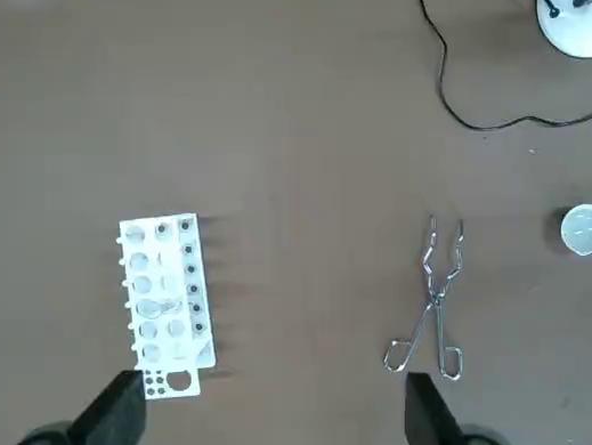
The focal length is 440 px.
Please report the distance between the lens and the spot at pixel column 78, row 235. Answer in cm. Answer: 62.5
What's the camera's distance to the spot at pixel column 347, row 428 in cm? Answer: 63.2
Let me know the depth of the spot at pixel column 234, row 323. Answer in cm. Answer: 62.7
